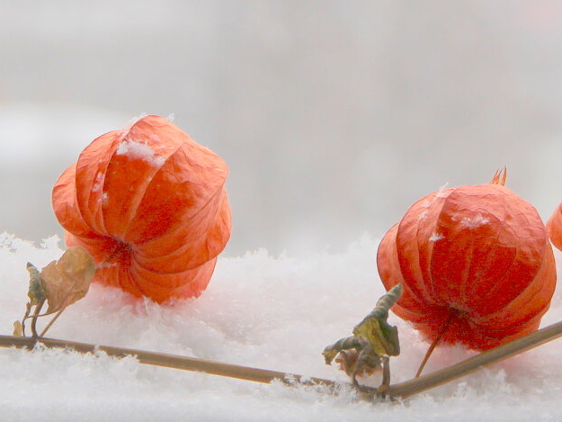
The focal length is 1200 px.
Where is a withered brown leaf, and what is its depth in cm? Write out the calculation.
Location: (67, 279)
Opposite edges: (46, 312), (86, 250)
Apparent size = sqrt((86 - 46)^2 + (312 - 250)^2) = 74 px
True size ≈ 1.8 cm
Distance from the camera = focal length * true size / apparent size = 1200 * 1.8 / 74 = 29.2 cm
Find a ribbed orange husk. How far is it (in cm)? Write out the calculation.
Location: (147, 209)
Opposite edges: (98, 139), (203, 288)
Apparent size = sqrt((203 - 98)^2 + (288 - 139)^2) = 182 px
True size ≈ 4.8 cm
Distance from the camera = focal length * true size / apparent size = 1200 * 4.8 / 182 = 31.6 cm
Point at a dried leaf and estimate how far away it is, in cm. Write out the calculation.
Location: (380, 326)
Opposite edges: (376, 353), (396, 284)
Apparent size = sqrt((396 - 376)^2 + (353 - 284)^2) = 72 px
True size ≈ 1.6 cm
Distance from the camera = focal length * true size / apparent size = 1200 * 1.6 / 72 = 26.7 cm
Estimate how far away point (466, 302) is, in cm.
29.0
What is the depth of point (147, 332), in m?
0.313
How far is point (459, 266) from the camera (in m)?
0.288
